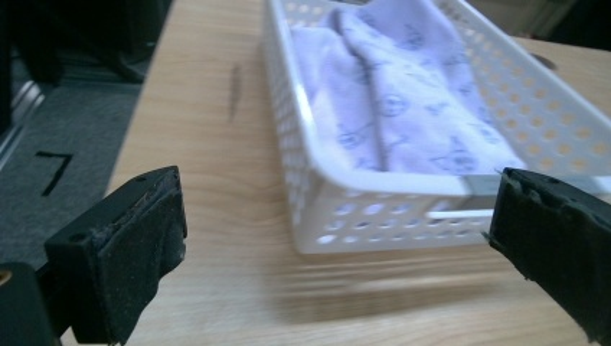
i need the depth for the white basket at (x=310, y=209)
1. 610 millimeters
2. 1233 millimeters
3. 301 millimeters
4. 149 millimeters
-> 4. 149 millimeters
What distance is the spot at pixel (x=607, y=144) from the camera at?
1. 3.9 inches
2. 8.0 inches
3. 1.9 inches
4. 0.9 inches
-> 2. 8.0 inches
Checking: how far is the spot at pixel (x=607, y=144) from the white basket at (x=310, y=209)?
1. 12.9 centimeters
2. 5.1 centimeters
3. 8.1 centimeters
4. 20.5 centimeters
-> 4. 20.5 centimeters
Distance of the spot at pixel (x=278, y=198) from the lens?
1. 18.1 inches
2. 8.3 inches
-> 2. 8.3 inches
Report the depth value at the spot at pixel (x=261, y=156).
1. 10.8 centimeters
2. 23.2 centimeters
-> 2. 23.2 centimeters
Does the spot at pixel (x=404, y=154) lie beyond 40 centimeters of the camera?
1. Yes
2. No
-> 2. No
